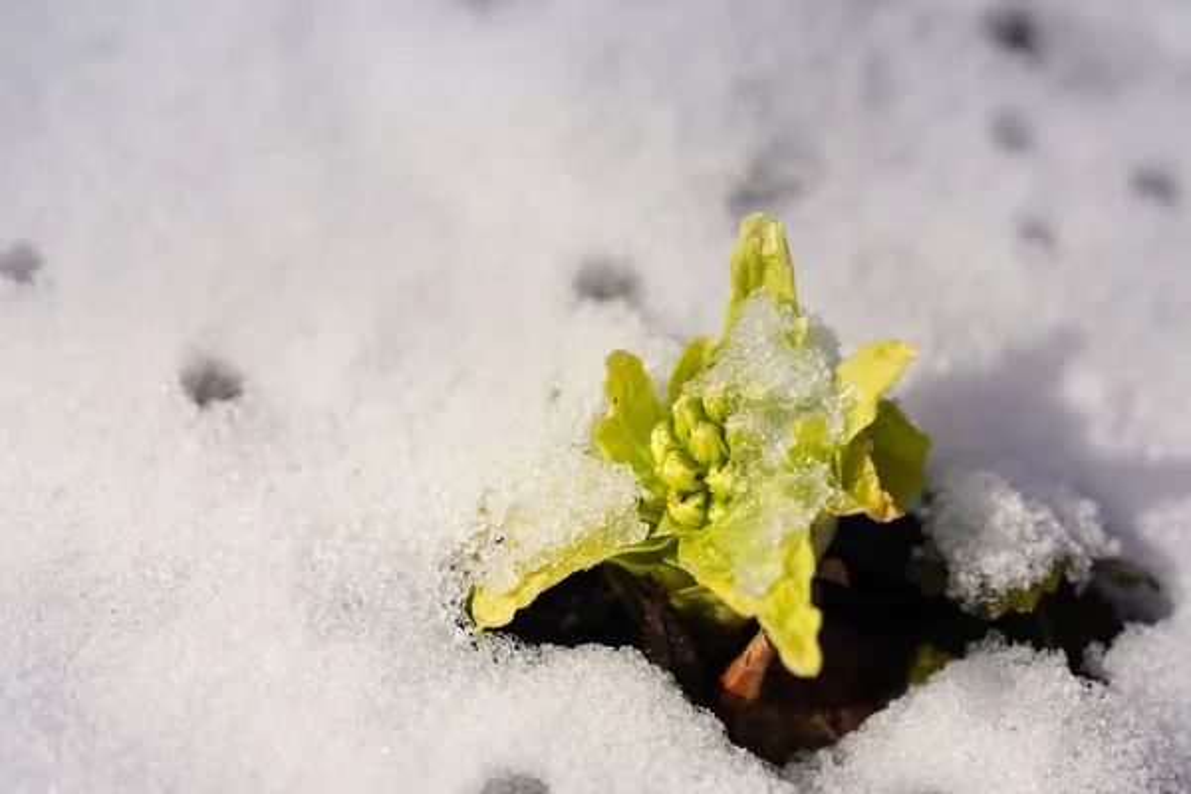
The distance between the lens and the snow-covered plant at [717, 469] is 262 millimetres.
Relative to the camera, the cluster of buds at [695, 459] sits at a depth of 263 millimetres.
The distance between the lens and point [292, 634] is 268 millimetres.
